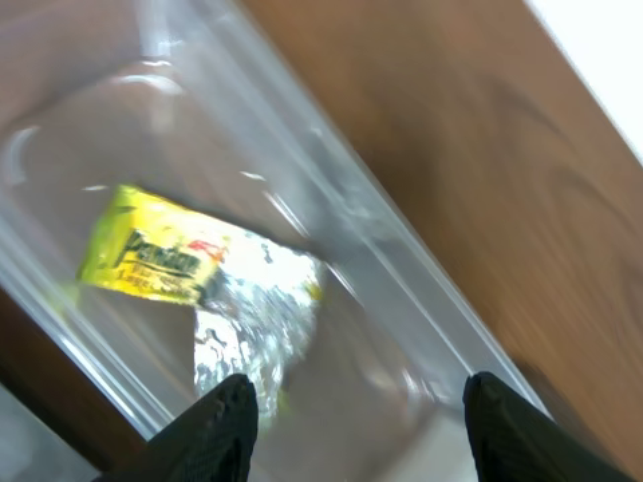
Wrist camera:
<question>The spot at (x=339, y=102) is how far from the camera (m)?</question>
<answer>0.317 m</answer>
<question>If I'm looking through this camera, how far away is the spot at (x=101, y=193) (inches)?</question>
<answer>10.2 in</answer>
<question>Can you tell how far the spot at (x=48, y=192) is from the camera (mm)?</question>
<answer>252 mm</answer>
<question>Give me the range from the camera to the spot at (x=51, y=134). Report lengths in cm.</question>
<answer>25.7 cm</answer>
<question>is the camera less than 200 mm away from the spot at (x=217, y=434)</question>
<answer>yep</answer>
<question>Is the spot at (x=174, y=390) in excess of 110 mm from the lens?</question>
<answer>yep</answer>
